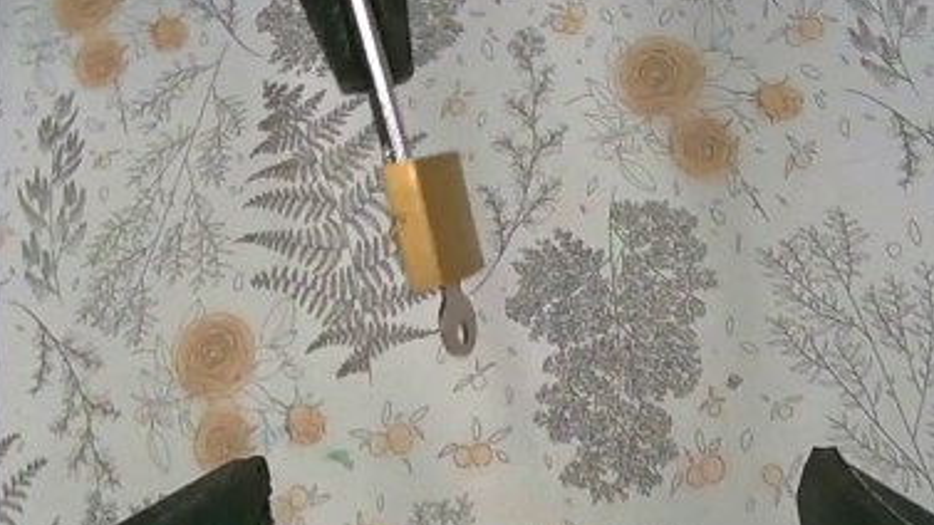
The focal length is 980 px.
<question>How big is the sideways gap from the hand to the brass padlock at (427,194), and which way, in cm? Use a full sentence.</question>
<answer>Measured sideways from the fingers, the position of the brass padlock at (427,194) is 2.2 centimeters to the left.</answer>
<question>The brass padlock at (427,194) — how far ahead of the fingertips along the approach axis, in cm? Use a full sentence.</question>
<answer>The brass padlock at (427,194) lies ahead of the gripper tips, along the gripper axis, by 6.6 centimeters.</answer>
